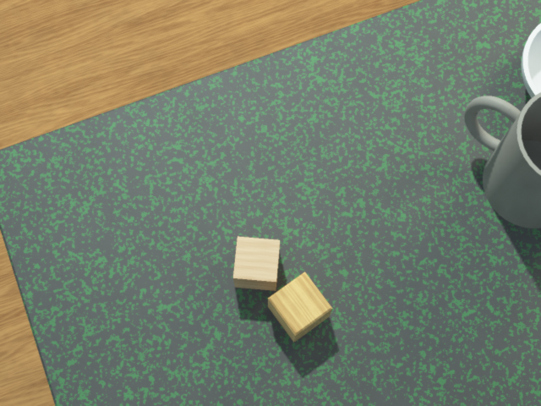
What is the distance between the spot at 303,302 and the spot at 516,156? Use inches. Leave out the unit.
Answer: 7.5
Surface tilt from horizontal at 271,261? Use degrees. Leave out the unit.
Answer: 0
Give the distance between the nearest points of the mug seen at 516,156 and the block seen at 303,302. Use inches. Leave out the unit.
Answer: 6.5
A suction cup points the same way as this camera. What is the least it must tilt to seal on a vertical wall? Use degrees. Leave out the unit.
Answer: 72
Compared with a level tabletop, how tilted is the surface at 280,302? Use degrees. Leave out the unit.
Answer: 1
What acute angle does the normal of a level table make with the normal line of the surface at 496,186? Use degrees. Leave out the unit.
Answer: 90
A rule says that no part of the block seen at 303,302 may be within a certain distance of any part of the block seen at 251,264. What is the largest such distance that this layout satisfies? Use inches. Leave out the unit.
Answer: 0.3
